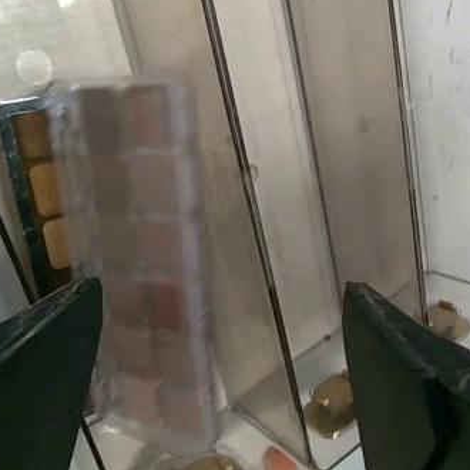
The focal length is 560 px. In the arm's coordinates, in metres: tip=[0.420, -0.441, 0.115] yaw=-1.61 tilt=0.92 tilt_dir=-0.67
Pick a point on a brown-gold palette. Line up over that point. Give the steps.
Brown-gold palette: at (30, 187)
Spot straight below the gripper: (126, 253)
Error right in the picture ≈ -0.022 m
Error up in the picture ≈ 0.021 m
Picture right, in the arm's axes = (cos(yaw), sin(yaw)) = (cos(-1.61), sin(-1.61)) = (-0.039, -0.999)
Picture up, in the arm's axes = (-sin(yaw), cos(yaw)) = (0.999, -0.039)
Move = error right × picture right + error up × picture up = -0.022 × (-0.039, -0.999) + 0.021 × (0.999, -0.039) = (0.022, 0.021) m
Goal = tip + move = (0.420, -0.441) + (0.022, 0.021) = (0.442, -0.420) m
Length of the move = √(0.022² + 0.021²) = 0.030 m
Lined up already (within 0.02 m)? 0.030 ≥ 0.02, so no
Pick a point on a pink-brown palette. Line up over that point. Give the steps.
Pink-brown palette: at (144, 268)
Spot straight below the gripper: (126, 253)
Error right in the picture ≈ 0.005 m
Error up in the picture ≈ -0.006 m
Picture right, in the arm's axes = (cos(yaw), sin(yaw)) = (cos(-1.61), sin(-1.61)) = (-0.039, -0.999)
Picture up, in the arm's axes = (-sin(yaw), cos(yaw)) = (0.999, -0.039)
Move = error right × picture right + error up × picture up = 0.005 × (-0.039, -0.999) + (-0.006) × (0.999, -0.039) = (-0.006, -0.005) m
Goal = tip + move = (0.420, -0.441) + (-0.006, -0.005) = (0.414, -0.446) m
Length of the move = √((-0.006)² + (-0.005)²) = 0.008 m
Lined up already (within 0.02 m)? 0.008 < 0.02, so yes
